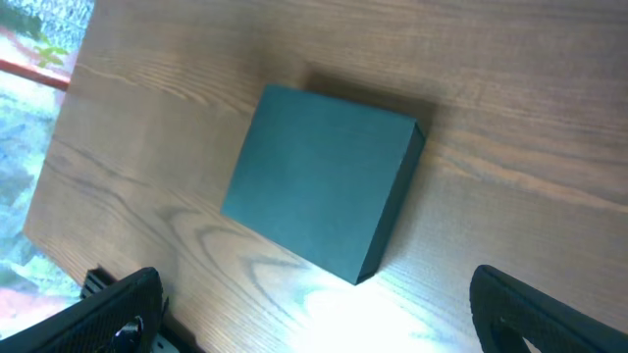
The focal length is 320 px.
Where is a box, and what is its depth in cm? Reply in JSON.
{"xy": [321, 177], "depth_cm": 35.9}
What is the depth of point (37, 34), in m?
0.767
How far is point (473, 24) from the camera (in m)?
0.386
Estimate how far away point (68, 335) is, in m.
0.062
